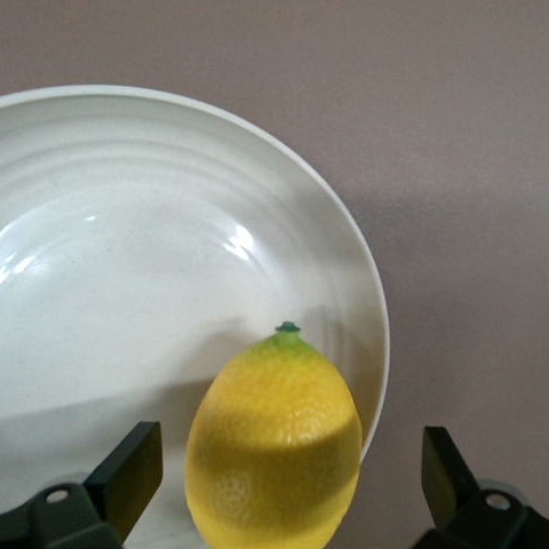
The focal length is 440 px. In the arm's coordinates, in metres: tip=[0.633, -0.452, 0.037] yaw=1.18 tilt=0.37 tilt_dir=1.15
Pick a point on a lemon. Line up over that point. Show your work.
Lemon: pixel (275, 444)
Where the gripper would land: (292, 447)
Gap right in the picture ≈ -0.012 m
Gap up in the picture ≈ 0.014 m
Picture right, in the arm's axes = (cos(yaw), sin(yaw)) = (cos(1.18), sin(1.18)) = (0.381, 0.925)
Picture up, in the arm's axes = (-sin(yaw), cos(yaw)) = (-0.925, 0.381)
Move = gap right · picture right + gap up · picture up = -0.012 · (0.381, 0.925) + 0.014 · (-0.925, 0.381) = (-0.018, -0.006) m
Target = tip + move = (0.633, -0.452) + (-0.018, -0.006) = (0.615, -0.458) m
Length of the move = √((-0.018)² + (-0.006)²) = 0.019 m
Lined up already (within 0.02 m)? 0.019 < 0.02, so yes
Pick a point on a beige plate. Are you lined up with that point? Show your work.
Beige plate: pixel (122, 263)
Where the gripper would land: (292, 447)
Gap right in the picture ≈ -0.055 m
Gap up in the picture ≈ 0.068 m
Picture right, in the arm's axes = (cos(yaw), sin(yaw)) = (cos(1.18), sin(1.18)) = (0.381, 0.925)
Picture up, in the arm's axes = (-sin(yaw), cos(yaw)) = (-0.925, 0.381)
Move = gap right · picture right + gap up · picture up = -0.055 · (0.381, 0.925) + 0.068 · (-0.925, 0.381) = (-0.084, -0.025) m
Target = tip + move = (0.633, -0.452) + (-0.084, -0.025) = (0.549, -0.477) m
Length of the move = √((-0.084)² + (-0.025)²) = 0.088 m
Lined up (within 0.02 m)? 0.088 ≥ 0.02, so no
